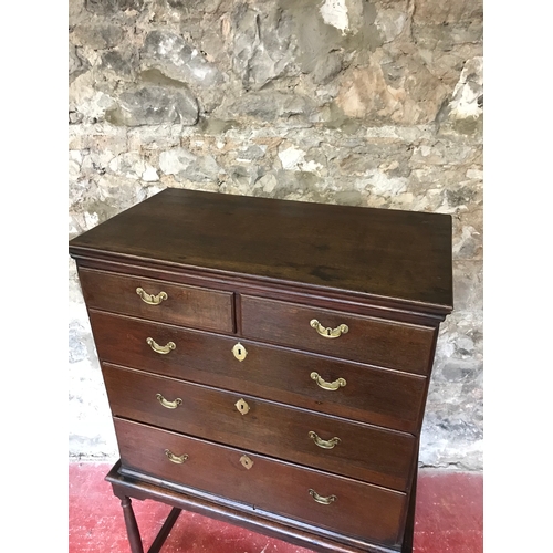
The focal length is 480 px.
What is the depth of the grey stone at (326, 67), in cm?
149.0
